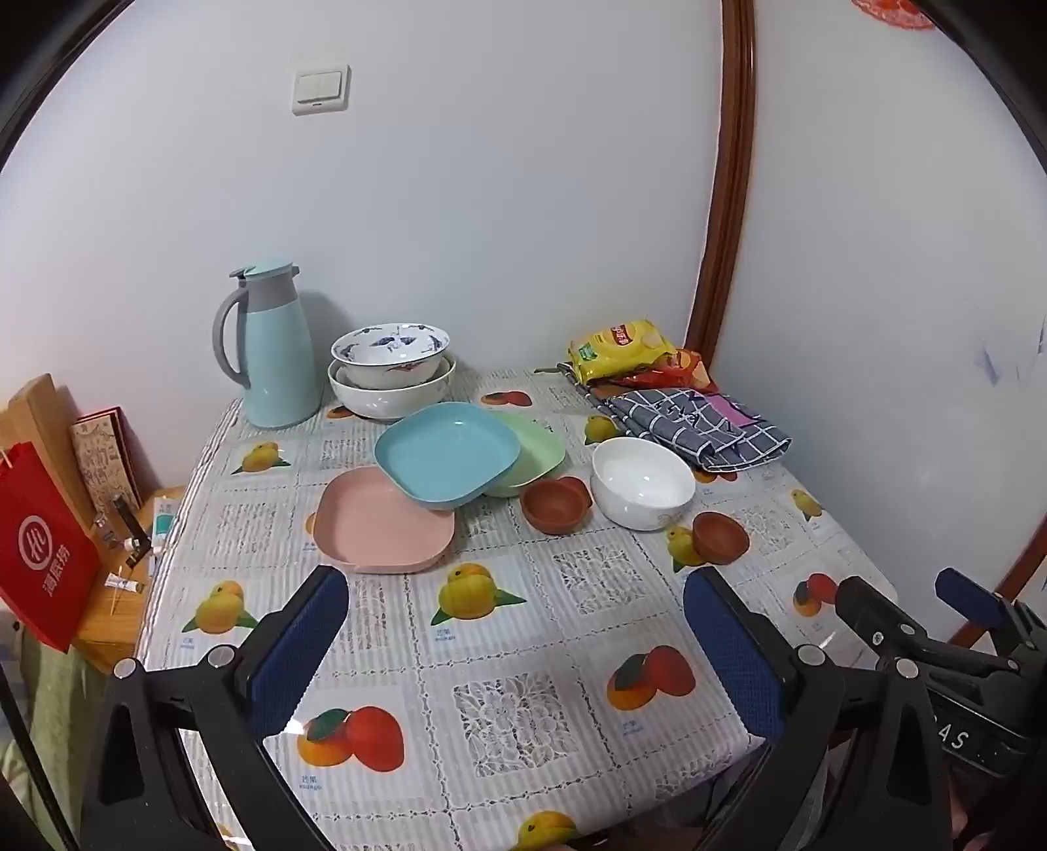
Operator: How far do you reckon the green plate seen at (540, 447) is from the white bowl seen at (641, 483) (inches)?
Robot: approximately 5.5 in
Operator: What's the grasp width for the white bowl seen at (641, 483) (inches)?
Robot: approximately 4.6 in
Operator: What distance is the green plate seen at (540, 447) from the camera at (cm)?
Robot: approximately 52.9 cm
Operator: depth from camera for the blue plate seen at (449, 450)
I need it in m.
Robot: approximately 0.449 m
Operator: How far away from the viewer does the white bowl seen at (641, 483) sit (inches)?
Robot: approximately 18.6 in
